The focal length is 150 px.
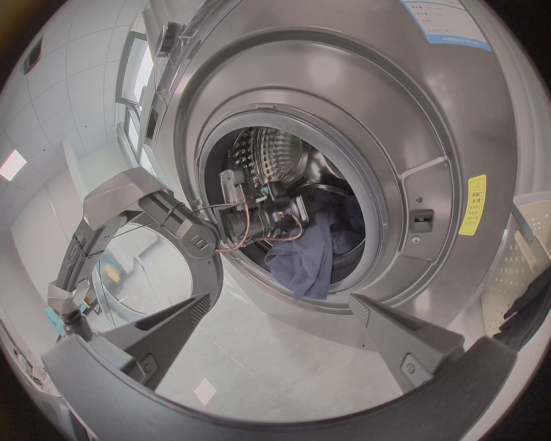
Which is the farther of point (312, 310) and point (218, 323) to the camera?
point (218, 323)

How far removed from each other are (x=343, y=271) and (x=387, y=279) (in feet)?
0.274

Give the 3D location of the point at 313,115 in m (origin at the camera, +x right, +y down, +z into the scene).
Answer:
(0.031, -0.086, 0.106)

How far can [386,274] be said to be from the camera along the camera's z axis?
151 millimetres

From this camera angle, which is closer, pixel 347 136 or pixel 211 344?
pixel 347 136

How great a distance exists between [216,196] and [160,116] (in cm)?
19.9

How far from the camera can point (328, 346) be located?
0.377 meters

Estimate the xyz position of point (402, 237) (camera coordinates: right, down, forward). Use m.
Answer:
(0.125, 0.018, 0.119)

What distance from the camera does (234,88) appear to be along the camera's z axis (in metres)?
0.126

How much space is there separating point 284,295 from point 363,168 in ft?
1.092

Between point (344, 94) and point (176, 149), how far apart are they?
0.292m

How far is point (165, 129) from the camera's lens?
8.54 inches

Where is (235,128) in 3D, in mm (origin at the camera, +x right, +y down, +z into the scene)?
(-46, -103, 149)

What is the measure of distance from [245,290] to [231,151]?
18.21 inches

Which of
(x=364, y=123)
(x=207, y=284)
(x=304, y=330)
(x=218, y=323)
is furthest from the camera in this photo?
(x=218, y=323)

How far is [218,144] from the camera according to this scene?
190mm

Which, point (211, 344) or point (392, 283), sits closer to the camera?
point (392, 283)

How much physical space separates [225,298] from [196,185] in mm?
712

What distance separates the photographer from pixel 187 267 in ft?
1.088

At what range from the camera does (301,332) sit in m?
0.459

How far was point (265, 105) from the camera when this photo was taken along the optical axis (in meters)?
0.118

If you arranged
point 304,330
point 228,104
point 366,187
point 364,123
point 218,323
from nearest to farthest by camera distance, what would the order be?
point 364,123 < point 366,187 < point 228,104 < point 304,330 < point 218,323

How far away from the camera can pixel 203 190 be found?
265 mm
